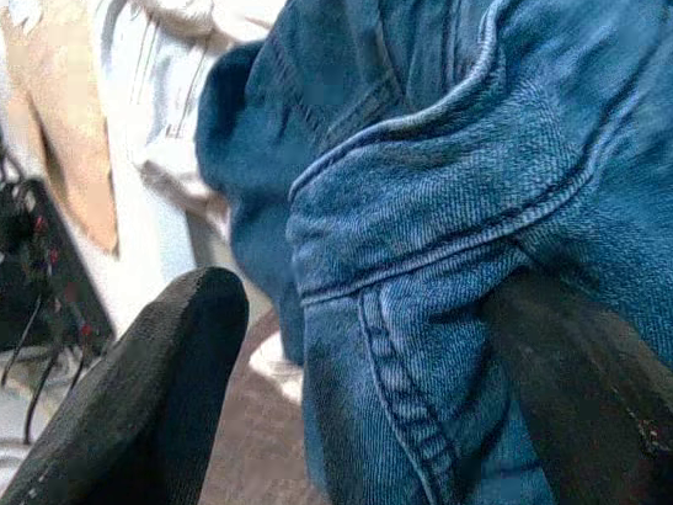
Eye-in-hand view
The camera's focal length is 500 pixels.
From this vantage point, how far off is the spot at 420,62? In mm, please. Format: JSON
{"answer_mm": 127}
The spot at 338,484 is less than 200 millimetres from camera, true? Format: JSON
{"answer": true}
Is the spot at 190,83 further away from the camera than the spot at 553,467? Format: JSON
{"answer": true}
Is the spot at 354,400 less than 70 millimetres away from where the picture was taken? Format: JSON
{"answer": false}
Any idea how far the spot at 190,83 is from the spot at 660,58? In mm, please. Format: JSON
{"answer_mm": 323}
